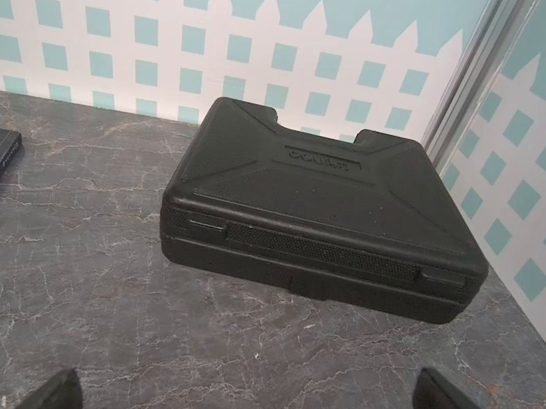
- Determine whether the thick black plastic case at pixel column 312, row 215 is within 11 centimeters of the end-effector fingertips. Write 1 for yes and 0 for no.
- 0
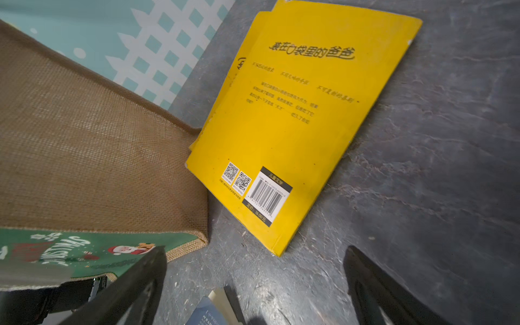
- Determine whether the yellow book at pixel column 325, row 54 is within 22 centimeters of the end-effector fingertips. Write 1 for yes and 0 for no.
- 1
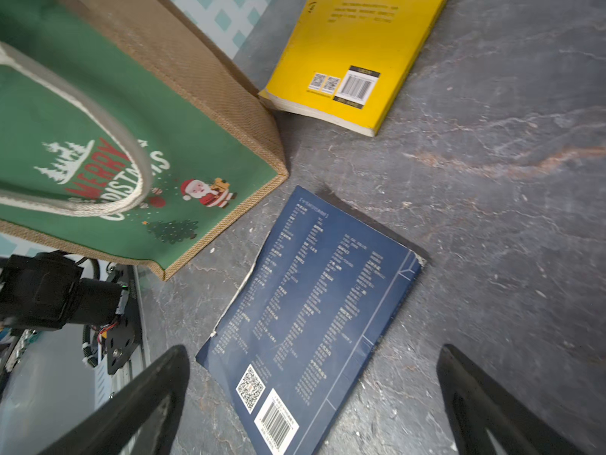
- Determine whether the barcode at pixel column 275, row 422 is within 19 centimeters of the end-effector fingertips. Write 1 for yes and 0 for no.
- 1
